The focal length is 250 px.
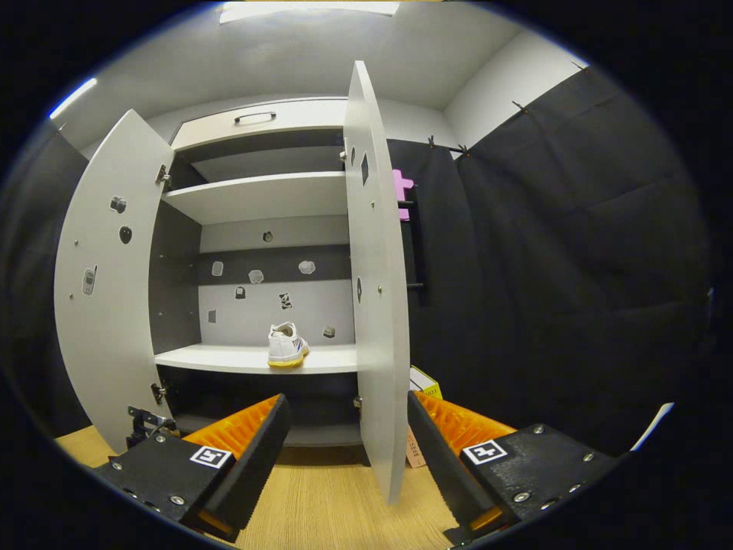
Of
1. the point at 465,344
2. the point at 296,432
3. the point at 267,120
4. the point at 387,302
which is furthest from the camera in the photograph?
the point at 465,344

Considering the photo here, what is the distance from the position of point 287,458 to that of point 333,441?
18.3 centimetres

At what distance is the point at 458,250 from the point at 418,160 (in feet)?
1.830

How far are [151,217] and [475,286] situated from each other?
119.2cm

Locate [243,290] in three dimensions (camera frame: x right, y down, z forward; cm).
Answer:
(-41.0, 5.8, 74.4)

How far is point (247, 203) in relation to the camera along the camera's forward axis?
63.5cm

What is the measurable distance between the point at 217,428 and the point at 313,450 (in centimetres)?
60.2

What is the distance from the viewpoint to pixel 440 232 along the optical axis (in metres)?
1.036

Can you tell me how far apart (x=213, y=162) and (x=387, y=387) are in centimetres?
84.2

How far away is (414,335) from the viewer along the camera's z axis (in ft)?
3.046

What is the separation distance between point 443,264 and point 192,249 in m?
0.977

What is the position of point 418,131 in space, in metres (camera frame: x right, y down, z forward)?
(0.499, -1.452, 1.809)

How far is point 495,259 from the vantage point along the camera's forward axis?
1.010 m

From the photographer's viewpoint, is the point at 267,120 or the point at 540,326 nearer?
the point at 267,120

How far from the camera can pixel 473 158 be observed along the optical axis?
43.96 inches

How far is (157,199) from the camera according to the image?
43.0cm

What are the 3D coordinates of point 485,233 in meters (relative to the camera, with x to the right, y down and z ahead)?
(0.574, -0.227, 1.063)

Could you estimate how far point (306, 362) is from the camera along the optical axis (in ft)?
1.543

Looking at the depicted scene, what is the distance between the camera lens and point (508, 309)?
2.980 ft

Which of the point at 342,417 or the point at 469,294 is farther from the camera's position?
the point at 469,294

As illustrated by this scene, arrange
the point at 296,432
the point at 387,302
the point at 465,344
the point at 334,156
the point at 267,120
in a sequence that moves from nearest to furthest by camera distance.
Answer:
the point at 387,302, the point at 296,432, the point at 267,120, the point at 334,156, the point at 465,344

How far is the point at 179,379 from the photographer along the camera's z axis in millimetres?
459
